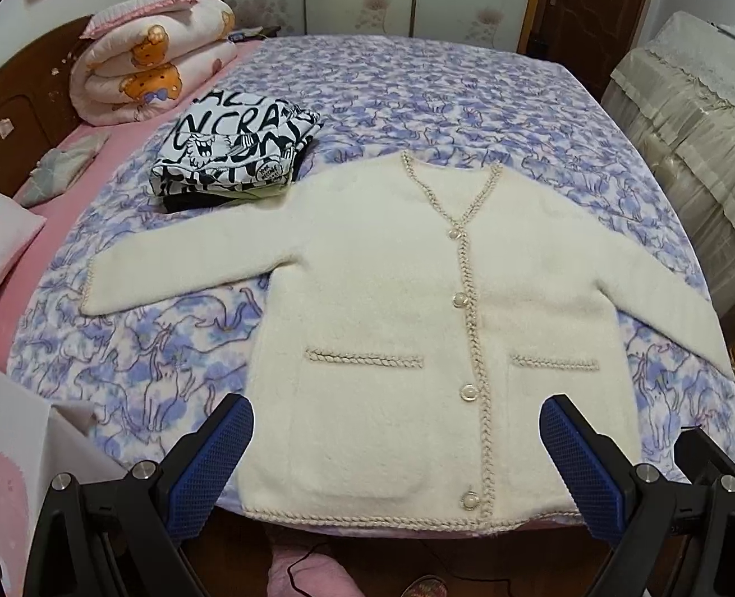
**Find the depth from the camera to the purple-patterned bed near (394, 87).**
The z-distance from the camera to the purple-patterned bed near (394, 87) is 911 millimeters.

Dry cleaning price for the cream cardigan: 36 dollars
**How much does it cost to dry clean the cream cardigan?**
Dry cleaning the cream cardigan costs 36 dollars.

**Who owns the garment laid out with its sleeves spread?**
I can't tell from the photo who owns it.

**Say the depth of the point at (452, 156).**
The z-distance from the camera to the point at (452, 156) is 671 millimeters.

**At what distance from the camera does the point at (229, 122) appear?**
The point at (229, 122) has a depth from the camera of 625 millimeters.

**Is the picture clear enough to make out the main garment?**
Yes, it's reasonably clear.

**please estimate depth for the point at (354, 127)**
Along the camera's viewing axis, the point at (354, 127) is 757 millimeters out.

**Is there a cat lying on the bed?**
No, there isn't.

